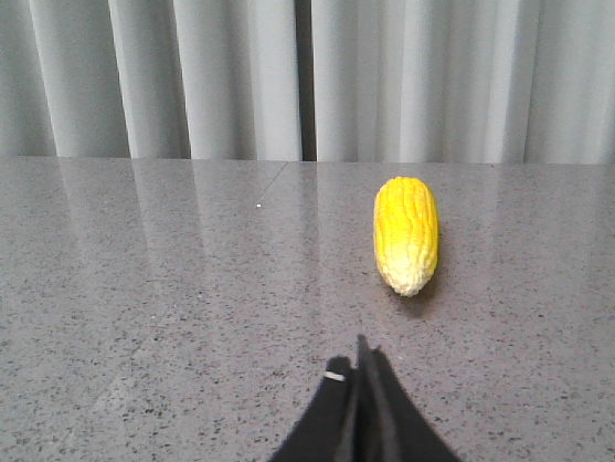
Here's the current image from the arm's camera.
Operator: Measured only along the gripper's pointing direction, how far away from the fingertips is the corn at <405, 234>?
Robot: 9.8 inches.
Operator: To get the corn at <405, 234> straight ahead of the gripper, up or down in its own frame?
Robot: Down.
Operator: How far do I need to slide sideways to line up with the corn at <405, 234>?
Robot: 1.3 inches to the right.
